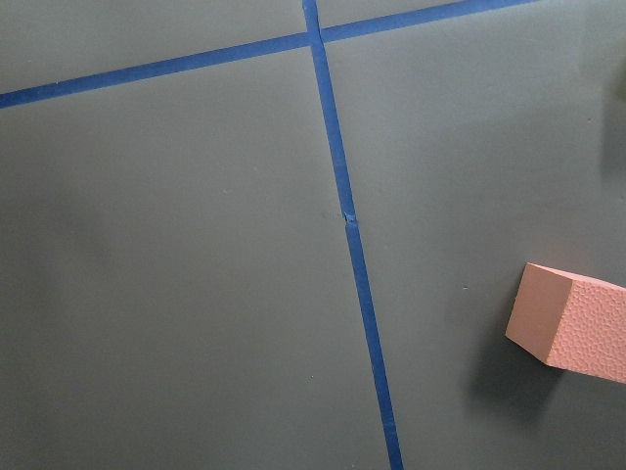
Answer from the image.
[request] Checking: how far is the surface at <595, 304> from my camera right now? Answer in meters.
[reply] 0.290 m
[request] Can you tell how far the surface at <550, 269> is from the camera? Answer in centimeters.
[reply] 33.1 cm
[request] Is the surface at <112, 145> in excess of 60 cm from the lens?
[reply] No
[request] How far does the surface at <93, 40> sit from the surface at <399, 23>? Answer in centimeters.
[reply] 22.0 cm
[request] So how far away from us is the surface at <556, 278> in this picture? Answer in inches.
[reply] 12.1 in
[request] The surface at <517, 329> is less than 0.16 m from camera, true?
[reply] No
